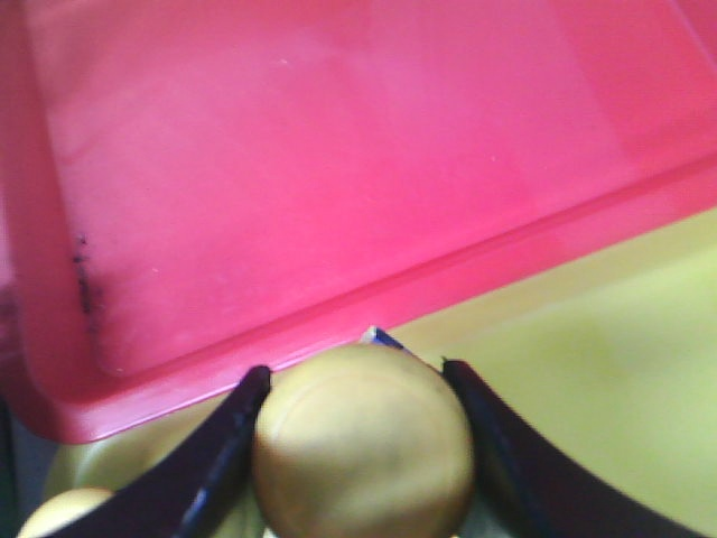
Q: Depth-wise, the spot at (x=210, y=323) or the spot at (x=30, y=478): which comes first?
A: the spot at (x=30, y=478)
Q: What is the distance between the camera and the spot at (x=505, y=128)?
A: approximately 24.4cm
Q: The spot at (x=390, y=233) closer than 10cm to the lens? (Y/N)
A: N
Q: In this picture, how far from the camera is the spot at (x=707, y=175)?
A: approximately 20.3cm
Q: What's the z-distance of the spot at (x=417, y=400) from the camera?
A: approximately 8.9cm
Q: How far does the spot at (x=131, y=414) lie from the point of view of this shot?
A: approximately 20.1cm
